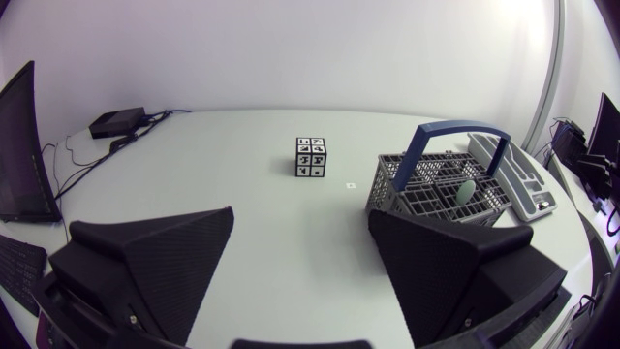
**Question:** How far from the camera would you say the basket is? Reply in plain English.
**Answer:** About 26.7 centimetres from the camera.

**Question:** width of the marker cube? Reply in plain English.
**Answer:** Just about 6.1 centimetres.

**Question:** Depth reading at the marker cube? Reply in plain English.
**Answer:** 42.9 centimetres.

